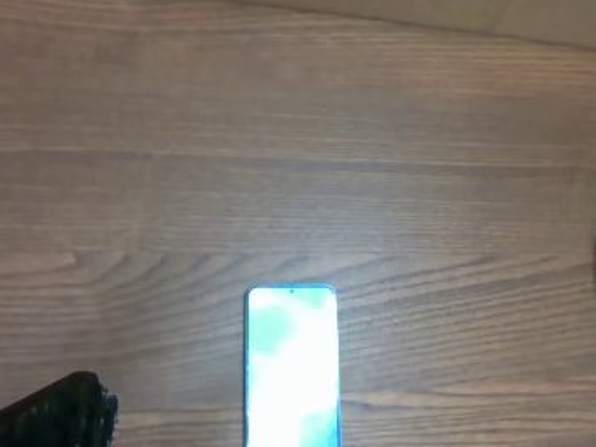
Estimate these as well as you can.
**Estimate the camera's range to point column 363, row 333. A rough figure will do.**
Somewhere near 49 cm.

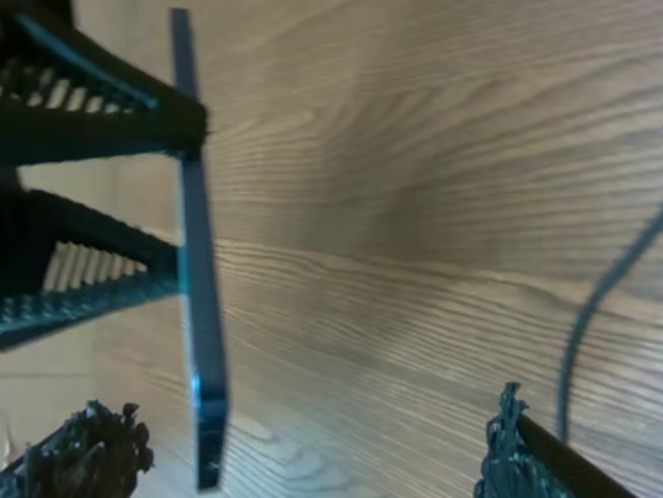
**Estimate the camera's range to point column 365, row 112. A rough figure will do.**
Somewhere near 45 cm.

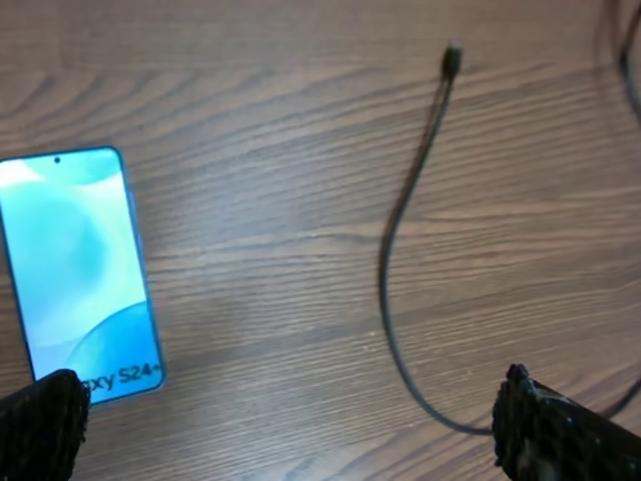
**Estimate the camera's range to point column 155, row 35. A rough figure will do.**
Somewhere near 29 cm.

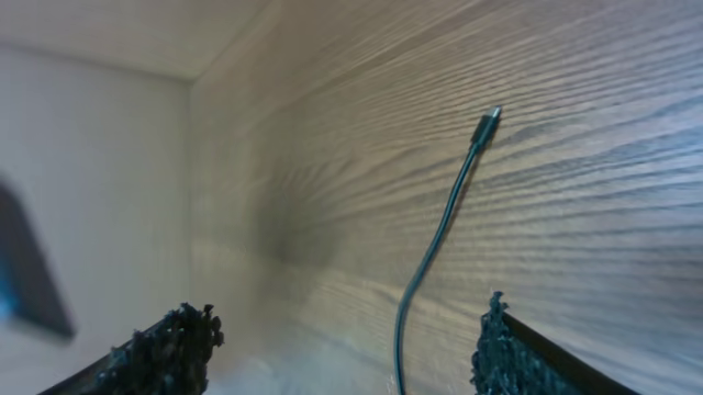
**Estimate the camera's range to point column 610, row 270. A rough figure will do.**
Somewhere near 19 cm.

